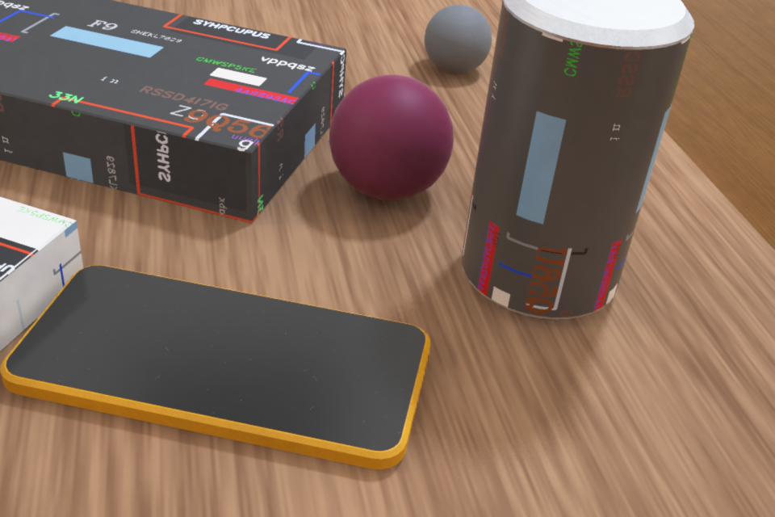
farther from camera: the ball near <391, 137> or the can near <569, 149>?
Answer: The ball
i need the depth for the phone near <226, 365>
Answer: ~12.4 in
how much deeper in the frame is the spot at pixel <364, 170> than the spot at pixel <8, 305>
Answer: ~2.9 in
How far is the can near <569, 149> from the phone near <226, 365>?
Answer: ~5.5 in
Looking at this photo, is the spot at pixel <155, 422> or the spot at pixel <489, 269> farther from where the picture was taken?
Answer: The spot at pixel <489, 269>
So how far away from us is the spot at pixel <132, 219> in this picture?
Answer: ~15.5 in
